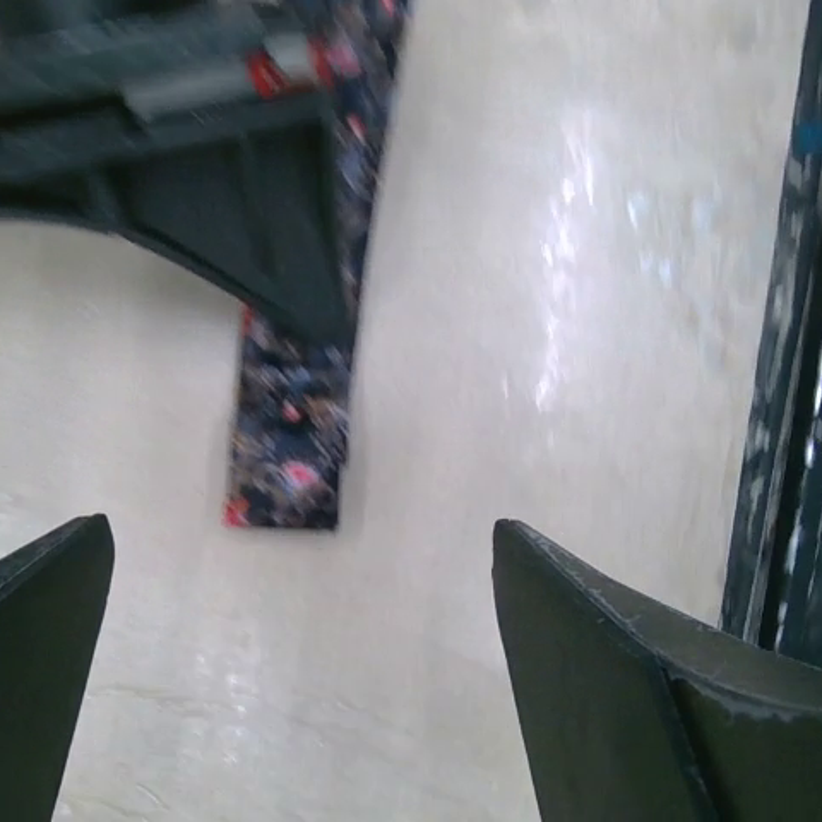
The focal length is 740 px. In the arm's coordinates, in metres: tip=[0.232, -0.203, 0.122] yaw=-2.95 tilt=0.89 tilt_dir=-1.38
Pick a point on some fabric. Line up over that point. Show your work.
Fabric: pixel (293, 386)
Spot straight below the gripper: (312, 503)
Offset right in the image: about -0.007 m
Offset up in the image: about 0.039 m
Image right, in the arm's axes = (cos(yaw), sin(yaw)) = (cos(-2.95), sin(-2.95)) = (-0.982, -0.190)
Image up, in the arm's axes = (-sin(yaw), cos(yaw)) = (0.190, -0.982)
Move = offset right * image right + offset up * image up = -0.007 * (-0.982, -0.190) + 0.039 * (0.190, -0.982) = (0.014, -0.037) m
Goal = tip + move = (0.232, -0.203) + (0.014, -0.037) = (0.246, -0.240) m
Distance to move = sqrt(0.014^2 + (-0.037)^2) = 0.040 m
Lined up before the move (within 0.02 m)? 0.040 >= 0.02, so no
